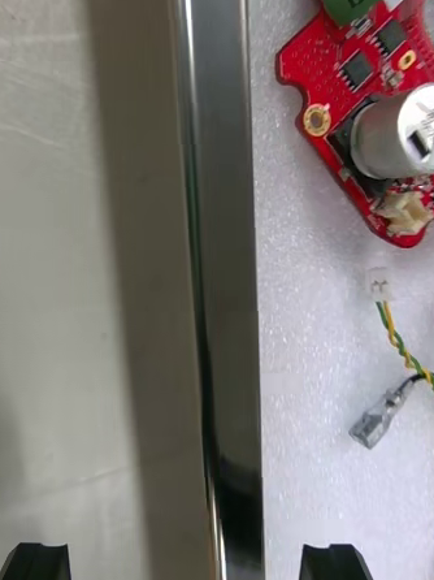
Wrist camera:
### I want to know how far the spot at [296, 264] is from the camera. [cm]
Approximately 12.9 cm.

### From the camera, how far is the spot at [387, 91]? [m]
0.127 m.

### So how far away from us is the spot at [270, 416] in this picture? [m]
I'd say 0.137 m.

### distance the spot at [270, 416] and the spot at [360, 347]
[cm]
My estimate is 3.3 cm.

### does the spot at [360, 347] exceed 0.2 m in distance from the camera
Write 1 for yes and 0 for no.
0

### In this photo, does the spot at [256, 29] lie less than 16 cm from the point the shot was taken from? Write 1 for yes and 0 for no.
1

